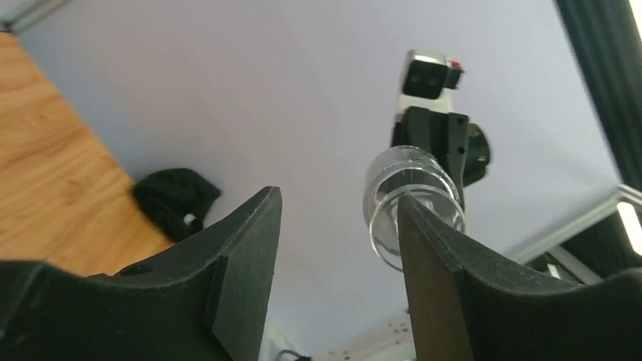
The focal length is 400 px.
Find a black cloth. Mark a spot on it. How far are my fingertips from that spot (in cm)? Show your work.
Where the fingertips would meet: at (337, 195), depth ≈ 14.9 cm
Black cloth: at (174, 194), depth ≈ 74.7 cm
Ahead = object depth − fingertip depth = 74.7 − 14.9 = 59.8 cm
Right of the fingertips ≈ -31.2 cm
Down from the fingertips ≈ 7.4 cm
Total distance = √(ahead² + right² + down²) = √(59.8² + (-31.2)² + 7.4²) = 67.9 cm
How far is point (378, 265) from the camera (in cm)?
96.8
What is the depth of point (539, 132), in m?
0.905
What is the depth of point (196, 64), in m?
0.787
